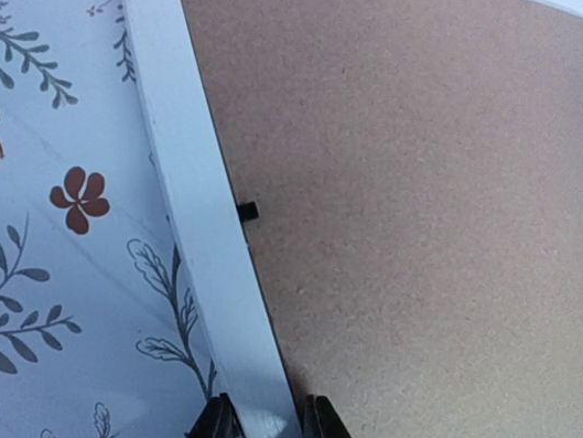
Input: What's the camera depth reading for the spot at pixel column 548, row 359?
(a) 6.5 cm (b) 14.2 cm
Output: b
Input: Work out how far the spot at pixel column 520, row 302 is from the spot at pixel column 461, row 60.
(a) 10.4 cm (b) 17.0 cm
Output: a
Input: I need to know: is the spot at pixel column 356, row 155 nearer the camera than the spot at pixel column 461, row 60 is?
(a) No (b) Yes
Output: b
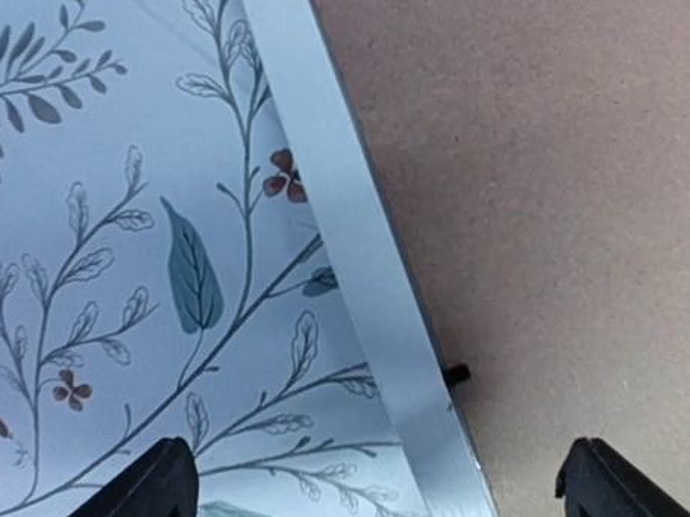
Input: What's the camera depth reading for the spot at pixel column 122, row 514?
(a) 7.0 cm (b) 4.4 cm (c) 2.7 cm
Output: a
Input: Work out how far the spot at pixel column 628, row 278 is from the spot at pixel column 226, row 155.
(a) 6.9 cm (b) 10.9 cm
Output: b
